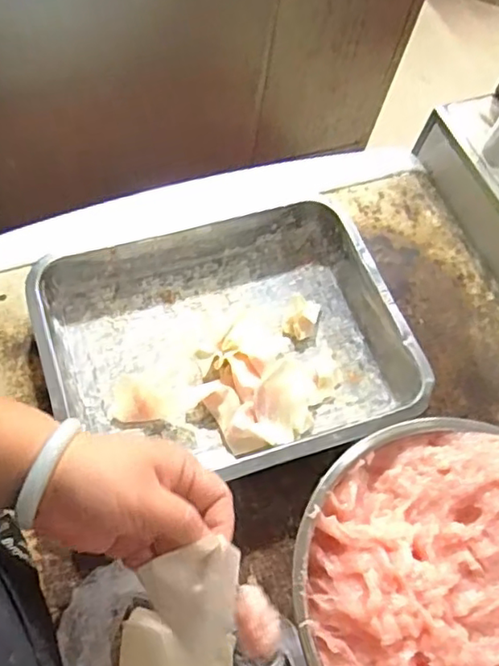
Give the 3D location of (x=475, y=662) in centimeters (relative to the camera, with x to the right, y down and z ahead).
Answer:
(13.7, 20.1, 37.1)

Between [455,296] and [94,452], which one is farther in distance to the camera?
[455,296]

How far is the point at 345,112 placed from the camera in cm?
166.1

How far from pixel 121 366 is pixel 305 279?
0.650 feet

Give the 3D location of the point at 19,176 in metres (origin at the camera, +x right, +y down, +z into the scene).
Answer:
(-0.558, -0.376, 1.433)

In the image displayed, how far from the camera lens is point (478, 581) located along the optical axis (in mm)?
397

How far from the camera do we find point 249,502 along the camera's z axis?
499 millimetres

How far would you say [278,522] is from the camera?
48.8 cm

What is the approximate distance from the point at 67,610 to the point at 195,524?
154 mm

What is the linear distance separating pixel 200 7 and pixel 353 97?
54.7 cm

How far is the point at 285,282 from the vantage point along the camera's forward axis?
597 millimetres

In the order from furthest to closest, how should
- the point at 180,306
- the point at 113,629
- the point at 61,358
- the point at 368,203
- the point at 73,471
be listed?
1. the point at 368,203
2. the point at 180,306
3. the point at 61,358
4. the point at 113,629
5. the point at 73,471

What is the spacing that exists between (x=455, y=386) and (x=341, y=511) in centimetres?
20.4

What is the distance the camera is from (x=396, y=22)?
1445 mm

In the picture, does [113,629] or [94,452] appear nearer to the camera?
[94,452]

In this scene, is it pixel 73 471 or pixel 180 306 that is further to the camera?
pixel 180 306

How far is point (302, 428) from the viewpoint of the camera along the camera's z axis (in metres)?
0.52

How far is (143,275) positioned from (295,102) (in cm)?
114.3

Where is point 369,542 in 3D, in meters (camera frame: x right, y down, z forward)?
(0.078, 0.139, 0.402)

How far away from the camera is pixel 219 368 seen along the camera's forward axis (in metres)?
0.53

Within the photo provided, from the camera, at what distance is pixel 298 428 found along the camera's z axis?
1.683ft

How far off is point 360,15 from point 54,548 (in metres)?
1.35

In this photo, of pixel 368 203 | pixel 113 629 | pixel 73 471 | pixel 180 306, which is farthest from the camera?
pixel 368 203
